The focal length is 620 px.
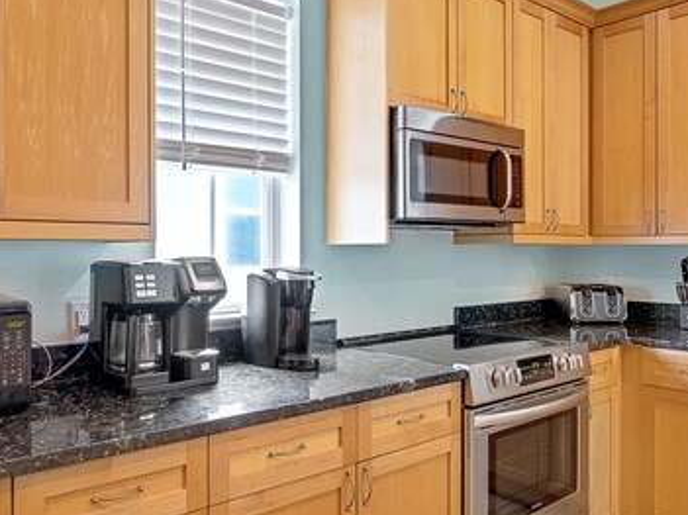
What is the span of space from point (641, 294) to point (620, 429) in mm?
893

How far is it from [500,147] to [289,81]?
93 cm

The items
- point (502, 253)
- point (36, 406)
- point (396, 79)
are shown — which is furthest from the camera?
point (502, 253)

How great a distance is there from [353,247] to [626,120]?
5.40ft

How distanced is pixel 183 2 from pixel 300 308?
43.9 inches

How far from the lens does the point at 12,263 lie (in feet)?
5.62

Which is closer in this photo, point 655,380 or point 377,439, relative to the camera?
point 377,439

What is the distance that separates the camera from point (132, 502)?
4.33 feet

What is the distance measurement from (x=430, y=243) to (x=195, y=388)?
1506 millimetres

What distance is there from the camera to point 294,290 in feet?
6.66

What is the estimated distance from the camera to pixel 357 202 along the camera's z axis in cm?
234

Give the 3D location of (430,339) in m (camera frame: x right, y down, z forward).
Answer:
(0.37, 0.36, 2.73)

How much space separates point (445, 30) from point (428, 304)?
1.21 meters

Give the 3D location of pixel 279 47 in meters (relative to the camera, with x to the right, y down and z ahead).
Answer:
(-0.25, -0.81, 2.35)

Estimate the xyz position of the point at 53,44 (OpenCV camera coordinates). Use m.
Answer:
(-0.72, -0.53, 1.48)

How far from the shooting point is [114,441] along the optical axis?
50.2 inches

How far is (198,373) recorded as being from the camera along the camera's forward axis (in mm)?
1746

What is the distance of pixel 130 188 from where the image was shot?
5.29 ft

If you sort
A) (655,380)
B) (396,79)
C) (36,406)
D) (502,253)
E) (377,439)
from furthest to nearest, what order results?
1. (502,253)
2. (655,380)
3. (396,79)
4. (377,439)
5. (36,406)

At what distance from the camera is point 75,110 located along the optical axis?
1516mm

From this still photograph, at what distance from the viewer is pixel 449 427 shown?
2.04 meters

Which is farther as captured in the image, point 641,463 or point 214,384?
point 641,463
